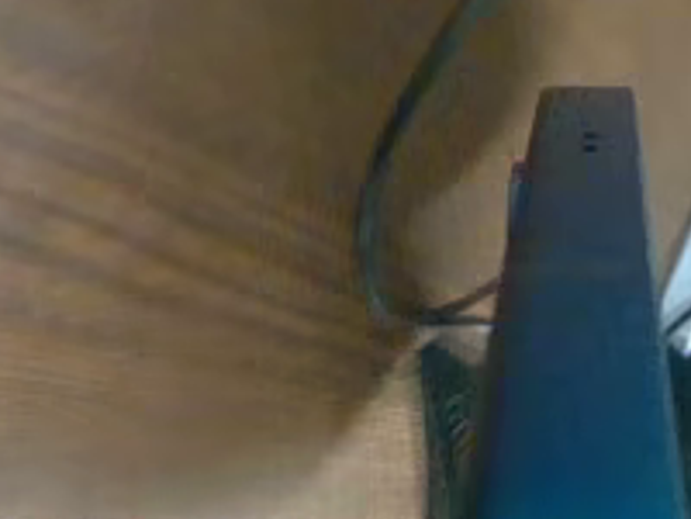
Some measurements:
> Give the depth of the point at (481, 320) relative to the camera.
0.421 meters.
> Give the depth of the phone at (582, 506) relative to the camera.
0.070 meters.
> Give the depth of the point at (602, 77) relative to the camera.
0.443 meters.
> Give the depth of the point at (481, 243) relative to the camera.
0.410 meters.
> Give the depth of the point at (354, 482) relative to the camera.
0.395 meters.
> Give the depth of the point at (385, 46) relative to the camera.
0.332 meters.
